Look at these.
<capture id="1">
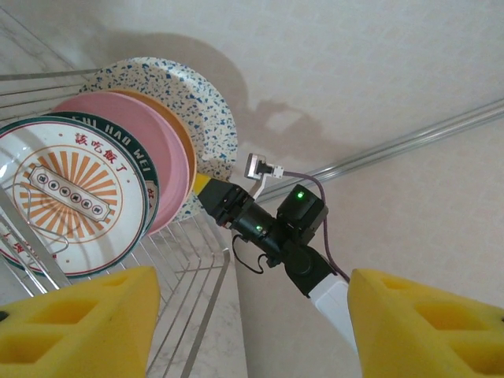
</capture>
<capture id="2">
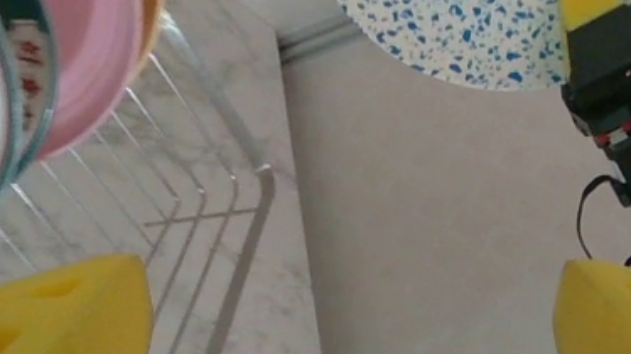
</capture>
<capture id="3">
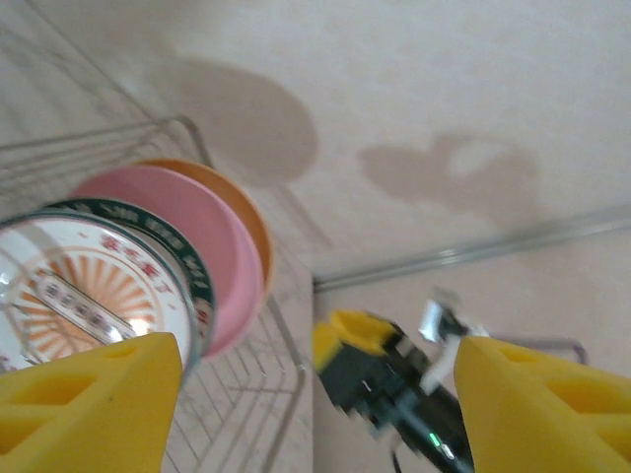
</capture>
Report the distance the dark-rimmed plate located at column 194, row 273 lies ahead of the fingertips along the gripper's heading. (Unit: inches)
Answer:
7.3
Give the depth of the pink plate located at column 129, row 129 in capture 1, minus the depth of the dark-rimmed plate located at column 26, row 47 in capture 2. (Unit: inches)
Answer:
3.1
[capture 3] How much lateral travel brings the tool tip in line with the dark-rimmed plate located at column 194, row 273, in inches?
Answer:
left 4.0
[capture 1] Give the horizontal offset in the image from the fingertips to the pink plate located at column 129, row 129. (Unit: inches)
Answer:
left 5.9
